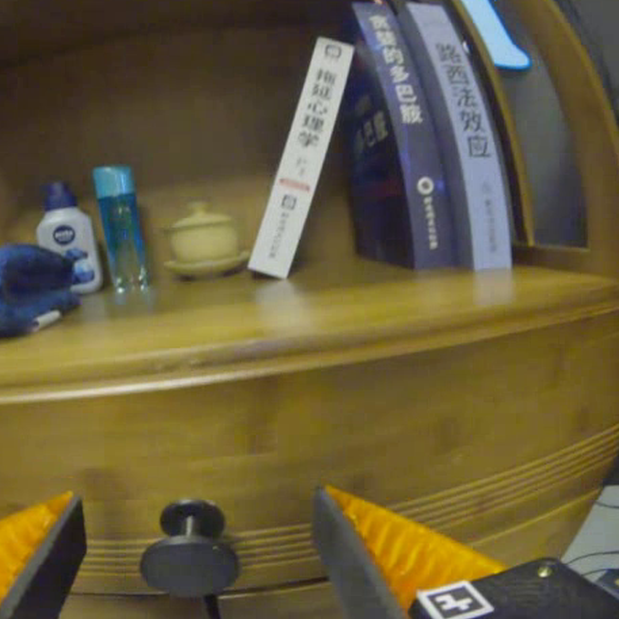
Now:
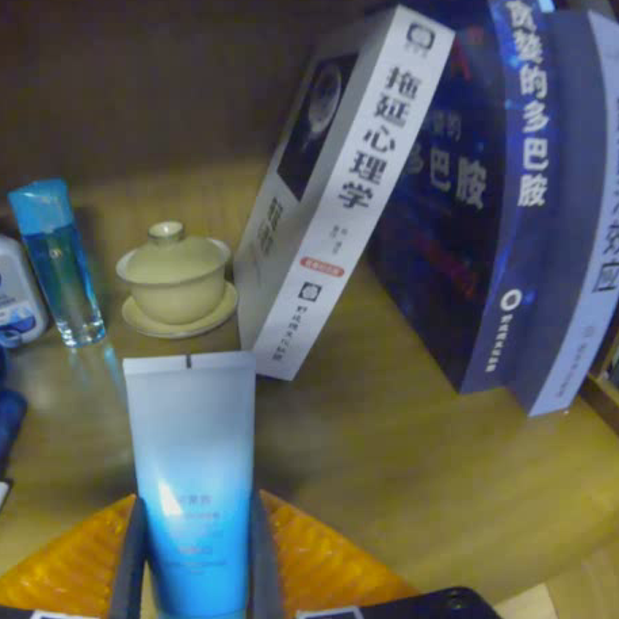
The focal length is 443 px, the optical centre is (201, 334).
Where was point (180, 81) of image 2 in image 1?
[210, 122]
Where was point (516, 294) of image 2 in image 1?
[428, 181]
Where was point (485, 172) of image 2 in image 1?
[382, 114]
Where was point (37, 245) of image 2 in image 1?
[106, 206]
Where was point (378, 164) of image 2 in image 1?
[319, 121]
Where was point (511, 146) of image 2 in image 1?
[387, 90]
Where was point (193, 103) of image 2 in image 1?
[218, 136]
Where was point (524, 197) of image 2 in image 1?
[406, 117]
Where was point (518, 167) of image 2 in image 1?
[396, 101]
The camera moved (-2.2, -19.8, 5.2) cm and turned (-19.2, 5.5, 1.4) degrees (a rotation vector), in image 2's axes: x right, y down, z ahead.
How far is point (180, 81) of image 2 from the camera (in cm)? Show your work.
In image 1: (210, 122)
Lens distortion: too large to triangulate
Depth ≈ 29.3 cm
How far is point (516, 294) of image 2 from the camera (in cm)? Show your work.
In image 1: (428, 181)
Lens distortion: too large to triangulate
Depth ≈ 18.3 cm
